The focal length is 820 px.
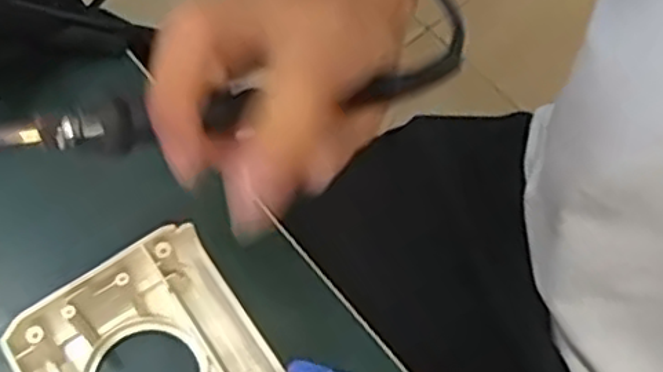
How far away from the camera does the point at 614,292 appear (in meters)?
0.424

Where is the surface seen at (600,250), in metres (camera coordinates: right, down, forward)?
(0.130, 0.031, 0.415)

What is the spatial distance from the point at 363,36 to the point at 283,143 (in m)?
0.068

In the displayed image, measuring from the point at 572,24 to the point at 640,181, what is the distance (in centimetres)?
108.3

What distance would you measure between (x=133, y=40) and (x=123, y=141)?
0.155 m

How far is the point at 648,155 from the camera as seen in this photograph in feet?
1.208

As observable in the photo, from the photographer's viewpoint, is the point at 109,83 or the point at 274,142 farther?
the point at 109,83

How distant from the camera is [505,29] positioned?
140.1 centimetres

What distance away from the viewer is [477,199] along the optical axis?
0.615 m

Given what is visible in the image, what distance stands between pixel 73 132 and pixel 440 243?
1.259 feet

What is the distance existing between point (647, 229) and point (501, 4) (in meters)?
1.076

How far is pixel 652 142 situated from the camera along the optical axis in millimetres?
363

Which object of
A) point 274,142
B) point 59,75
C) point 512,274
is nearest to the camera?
point 274,142

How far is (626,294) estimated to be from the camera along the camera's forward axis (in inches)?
16.49

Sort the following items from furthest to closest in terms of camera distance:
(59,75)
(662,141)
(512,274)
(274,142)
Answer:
(512,274) → (59,75) → (662,141) → (274,142)

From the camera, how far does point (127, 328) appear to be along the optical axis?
0.348 m

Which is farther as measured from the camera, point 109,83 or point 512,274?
point 512,274

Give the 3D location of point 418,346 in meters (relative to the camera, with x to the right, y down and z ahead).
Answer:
(0.061, 0.115, 0.599)

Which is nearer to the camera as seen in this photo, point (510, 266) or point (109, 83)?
point (109, 83)

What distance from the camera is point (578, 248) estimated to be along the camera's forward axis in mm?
424

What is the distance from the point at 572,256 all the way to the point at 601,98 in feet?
0.268

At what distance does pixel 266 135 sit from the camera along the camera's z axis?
0.808 feet

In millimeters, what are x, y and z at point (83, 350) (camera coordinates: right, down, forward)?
(-107, 71, 343)
